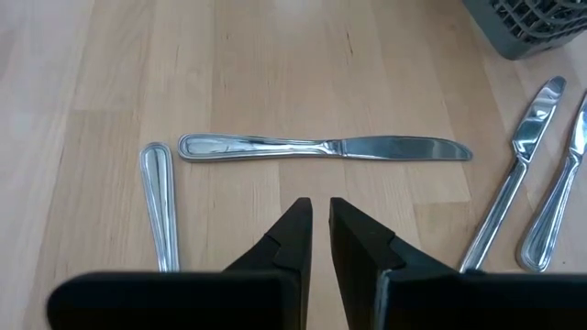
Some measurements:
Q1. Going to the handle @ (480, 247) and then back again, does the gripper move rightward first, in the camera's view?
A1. yes

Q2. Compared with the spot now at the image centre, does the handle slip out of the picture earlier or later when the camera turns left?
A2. earlier

